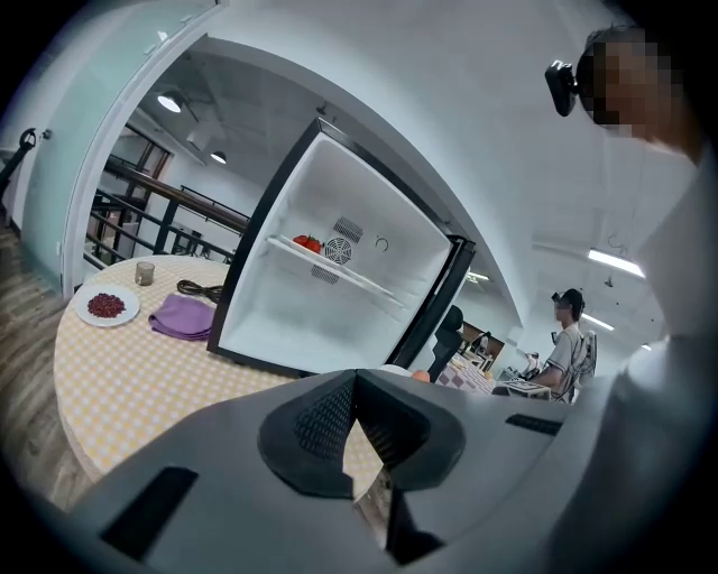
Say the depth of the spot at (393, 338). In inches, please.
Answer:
16.2 in
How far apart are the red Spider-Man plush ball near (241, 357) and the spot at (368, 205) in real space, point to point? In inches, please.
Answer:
No red Spider-Man plush ball in view, so I can't say.
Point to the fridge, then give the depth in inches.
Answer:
(337, 296), 20.2 in
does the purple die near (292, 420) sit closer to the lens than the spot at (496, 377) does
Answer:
I can't spot any purple die.
